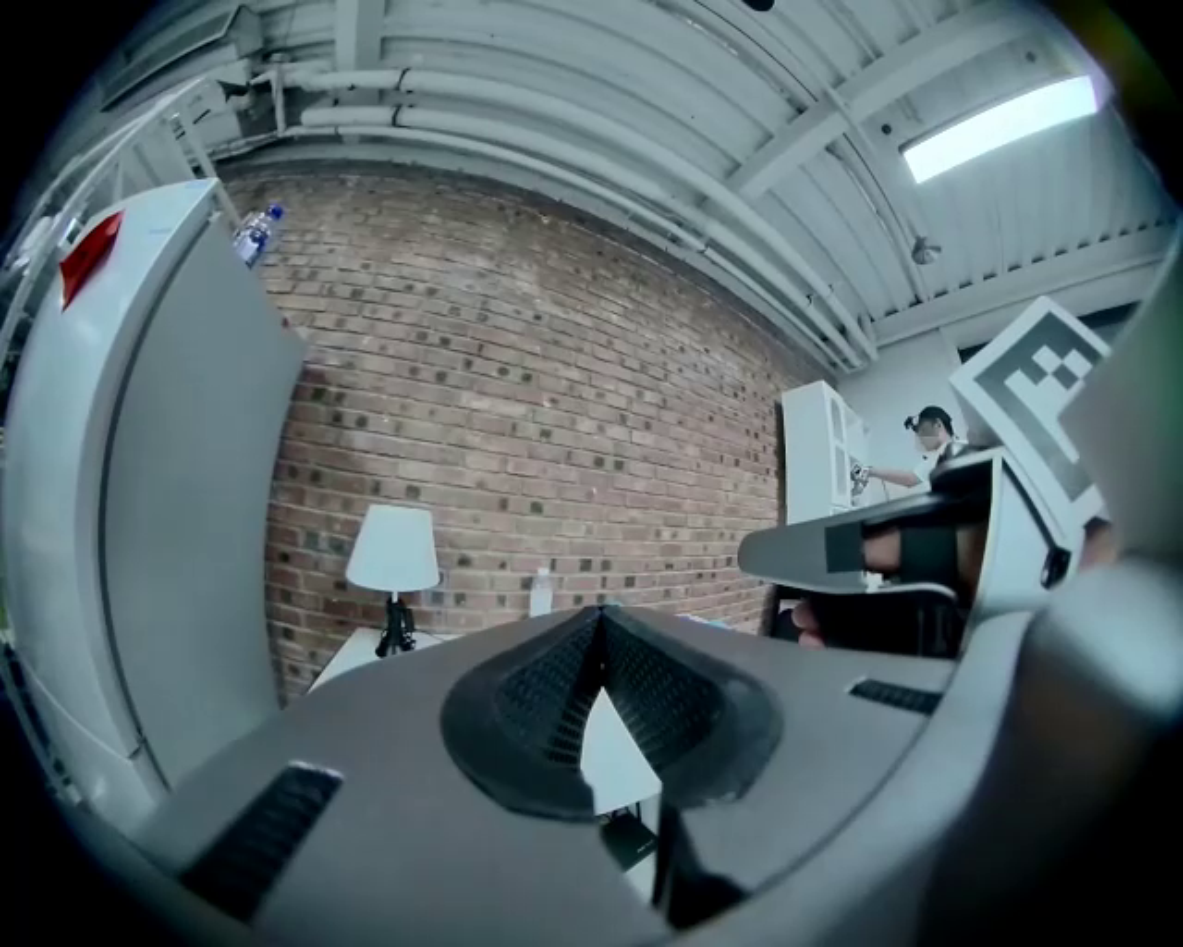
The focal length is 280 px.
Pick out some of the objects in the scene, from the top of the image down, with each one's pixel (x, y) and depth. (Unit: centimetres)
- white shelf: [823, 437], 118.4 cm
- white table lamp: [394, 552], 50.5 cm
- white bottle: [540, 603], 75.3 cm

